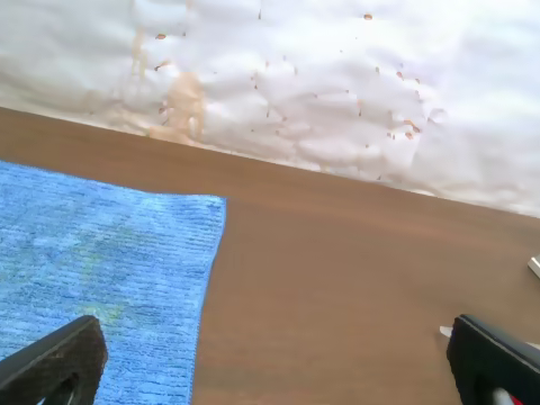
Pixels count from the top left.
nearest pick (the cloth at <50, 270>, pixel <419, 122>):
the cloth at <50, 270>
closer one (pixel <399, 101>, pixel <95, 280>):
pixel <95, 280>
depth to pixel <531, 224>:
25 in
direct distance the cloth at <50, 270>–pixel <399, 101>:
21 in
